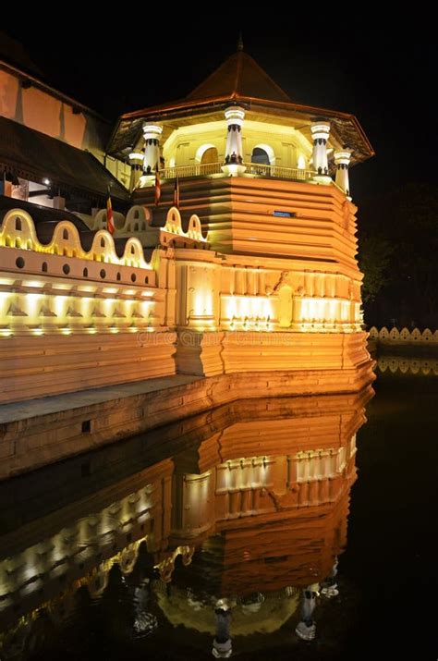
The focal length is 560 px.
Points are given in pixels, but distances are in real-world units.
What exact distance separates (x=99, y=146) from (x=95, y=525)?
20.5 m

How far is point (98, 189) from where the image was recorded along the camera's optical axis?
20391mm

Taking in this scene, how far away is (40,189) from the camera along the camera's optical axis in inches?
786

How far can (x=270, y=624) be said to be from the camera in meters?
5.54

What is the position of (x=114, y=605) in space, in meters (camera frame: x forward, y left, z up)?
(5.71, 1.08, -2.82)

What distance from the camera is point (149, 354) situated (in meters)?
15.0

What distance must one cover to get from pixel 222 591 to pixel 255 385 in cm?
1148

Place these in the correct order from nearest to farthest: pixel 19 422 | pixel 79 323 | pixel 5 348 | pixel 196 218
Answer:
1. pixel 19 422
2. pixel 5 348
3. pixel 79 323
4. pixel 196 218

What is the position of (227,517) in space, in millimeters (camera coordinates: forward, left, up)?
(8367, -132, -2809)

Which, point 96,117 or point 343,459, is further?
point 96,117

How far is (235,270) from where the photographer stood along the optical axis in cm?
1805

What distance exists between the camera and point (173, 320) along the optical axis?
53.2ft

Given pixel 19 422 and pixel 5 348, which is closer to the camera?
pixel 19 422

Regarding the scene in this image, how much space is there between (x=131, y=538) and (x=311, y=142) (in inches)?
747

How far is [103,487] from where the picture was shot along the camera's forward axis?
898 centimetres

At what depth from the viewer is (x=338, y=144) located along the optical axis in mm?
22516

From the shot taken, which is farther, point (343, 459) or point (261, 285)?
point (261, 285)

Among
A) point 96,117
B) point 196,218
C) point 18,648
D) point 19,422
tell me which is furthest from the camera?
point 96,117

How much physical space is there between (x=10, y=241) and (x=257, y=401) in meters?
9.00

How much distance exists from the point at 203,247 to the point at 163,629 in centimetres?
1288

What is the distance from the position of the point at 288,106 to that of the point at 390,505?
14.4 m

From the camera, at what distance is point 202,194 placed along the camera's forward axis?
1920 centimetres

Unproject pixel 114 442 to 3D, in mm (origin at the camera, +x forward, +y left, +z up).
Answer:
(11172, 2107, -2246)
